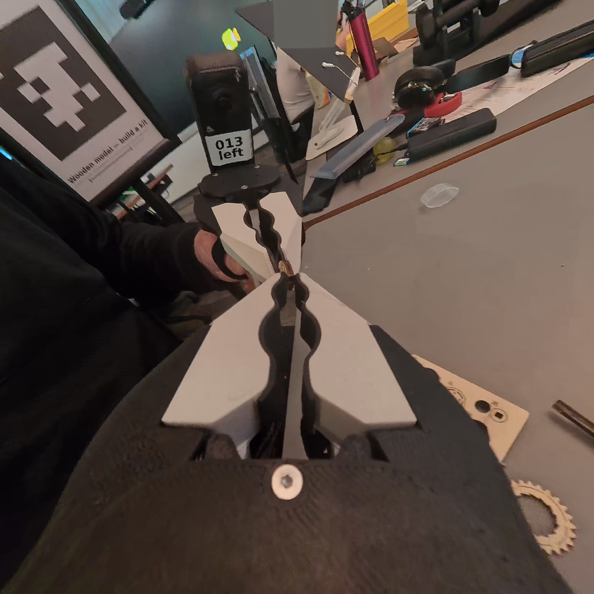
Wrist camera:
- range to pixel (163, 429): 6.1 cm.
- pixel (258, 313) distance to camera: 10.0 cm.
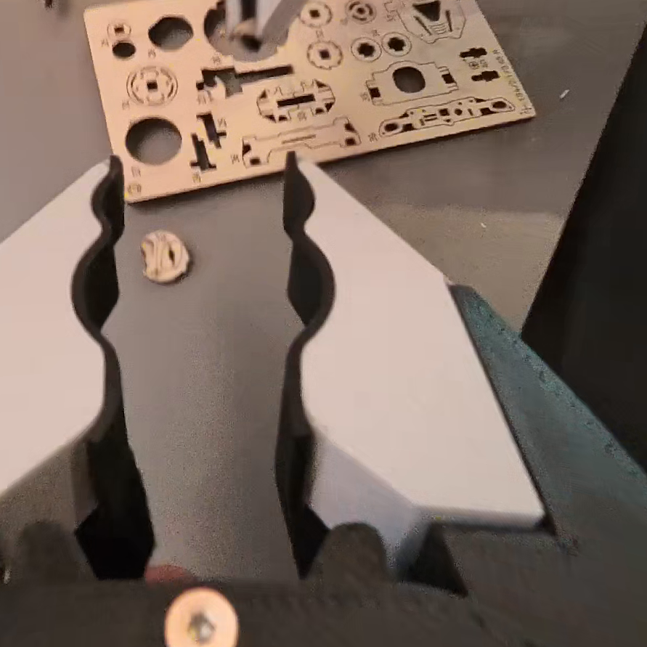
- range to pixel (210, 303): 20.3 cm.
- pixel (552, 7) distance to camera: 26.3 cm.
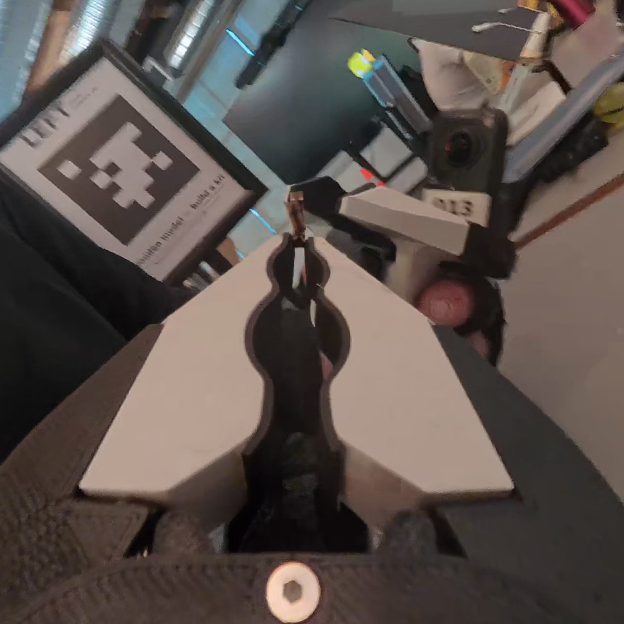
- range to pixel (174, 54): 431.9 cm.
- pixel (325, 591) distance to camera: 5.3 cm.
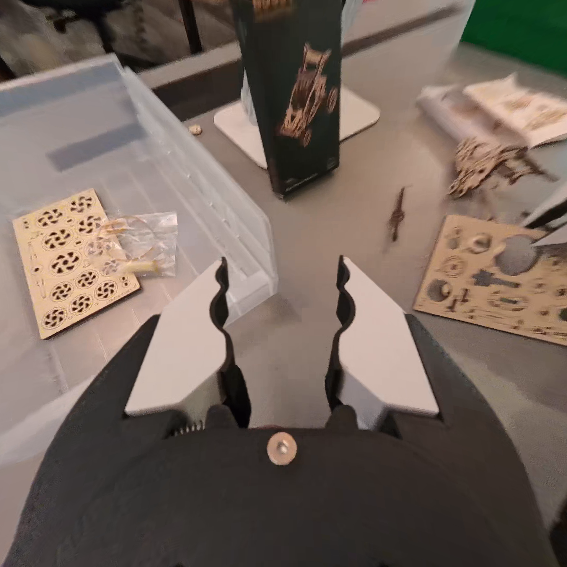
- range to pixel (50, 211): 27.9 cm.
- pixel (89, 8) distance to camera: 116.2 cm.
